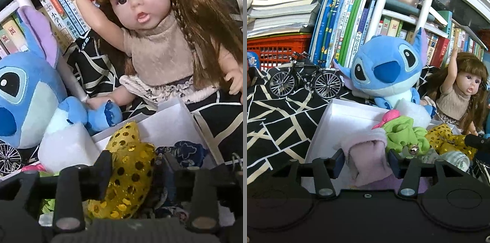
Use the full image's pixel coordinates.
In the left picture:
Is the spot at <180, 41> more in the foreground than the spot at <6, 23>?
yes
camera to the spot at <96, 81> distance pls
37.2 cm
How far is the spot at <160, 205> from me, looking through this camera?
14.3 cm
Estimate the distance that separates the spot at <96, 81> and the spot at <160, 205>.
26.7 cm
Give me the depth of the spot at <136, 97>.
34.4 cm
